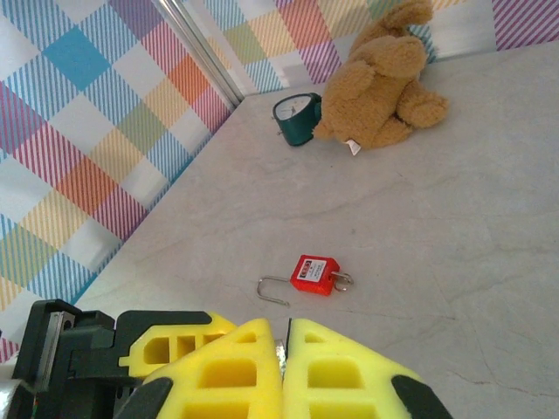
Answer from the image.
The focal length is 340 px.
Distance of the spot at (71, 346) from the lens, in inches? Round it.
5 inches.

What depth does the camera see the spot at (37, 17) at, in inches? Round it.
24 inches.

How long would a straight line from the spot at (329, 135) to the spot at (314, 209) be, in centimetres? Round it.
11 centimetres.

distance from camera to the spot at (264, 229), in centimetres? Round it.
51 centimetres.

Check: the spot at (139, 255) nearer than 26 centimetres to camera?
No.

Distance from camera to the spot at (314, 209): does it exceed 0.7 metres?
No.

